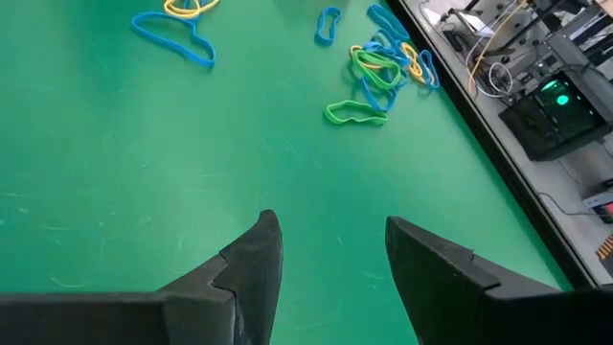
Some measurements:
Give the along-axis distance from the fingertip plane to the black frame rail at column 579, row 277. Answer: ~7.7 inches
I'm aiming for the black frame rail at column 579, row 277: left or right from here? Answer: Right
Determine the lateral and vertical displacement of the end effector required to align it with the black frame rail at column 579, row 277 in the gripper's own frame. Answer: Right by 11.7 inches, down by 7.1 inches
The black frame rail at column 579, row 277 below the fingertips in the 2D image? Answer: Yes
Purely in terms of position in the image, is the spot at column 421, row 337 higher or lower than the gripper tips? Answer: Lower
